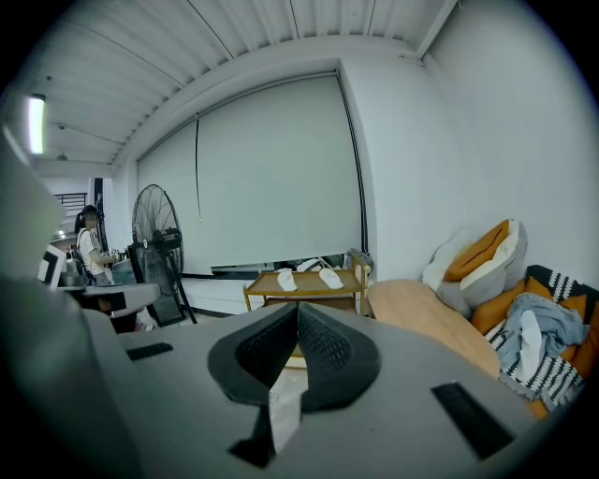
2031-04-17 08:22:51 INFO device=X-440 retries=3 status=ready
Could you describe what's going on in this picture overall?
A wide, fisheye-style view shows a pale room with a gripper in the foreground and a large covered window behind it. A small wooden stand holds some white items, and cushions and fabric are piled on seating to the right. A person stands in the background on the left, near a tall fan.
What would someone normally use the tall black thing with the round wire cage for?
It is a fan, used to move air and keep people cool.
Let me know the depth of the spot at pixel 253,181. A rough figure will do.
About 128 centimeters
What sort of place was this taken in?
An indoor room with white walls
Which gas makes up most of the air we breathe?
Nitrogen
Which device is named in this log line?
X-440
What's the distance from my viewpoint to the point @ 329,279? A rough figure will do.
About 78 centimeters
